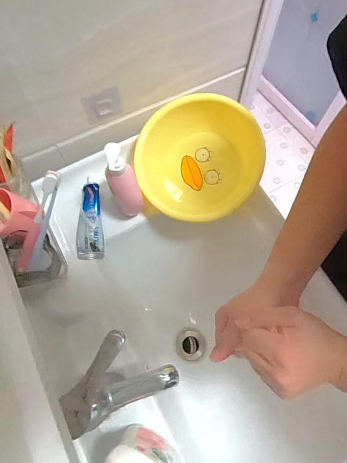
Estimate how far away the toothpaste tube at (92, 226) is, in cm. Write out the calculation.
Edge pixels: (87, 183), (91, 259)
Physical size ≈ 14.7 cm
Size in the image = √((91 - 87)² + (259 - 183)²) = 76 px
Focal length ≈ 320 px
Distance from the camera = focal length · physical size / size in the image = 320 · 14.7 / 76 = 61.9 cm
